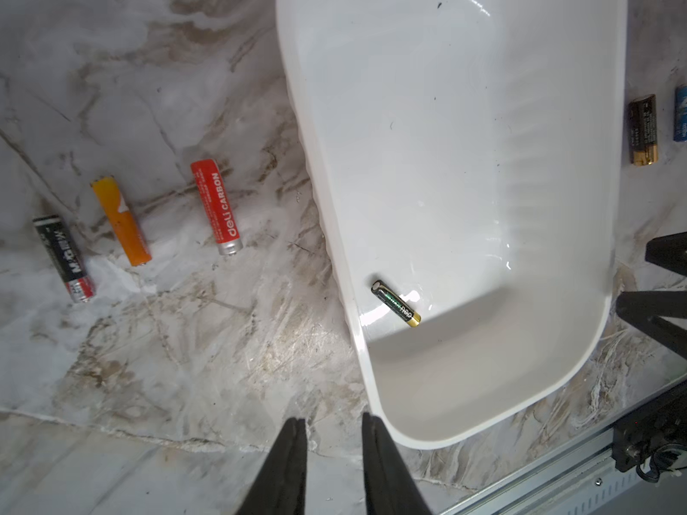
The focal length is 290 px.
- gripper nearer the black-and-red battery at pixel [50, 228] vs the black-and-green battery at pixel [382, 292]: The black-and-green battery.
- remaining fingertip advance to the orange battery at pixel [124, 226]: 8.1 cm.
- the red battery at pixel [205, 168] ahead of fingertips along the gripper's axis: 9.4 cm.
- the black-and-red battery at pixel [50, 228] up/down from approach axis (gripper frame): 4.1 cm up.
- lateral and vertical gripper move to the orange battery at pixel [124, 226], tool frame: 11.0 cm left, 3.8 cm up.
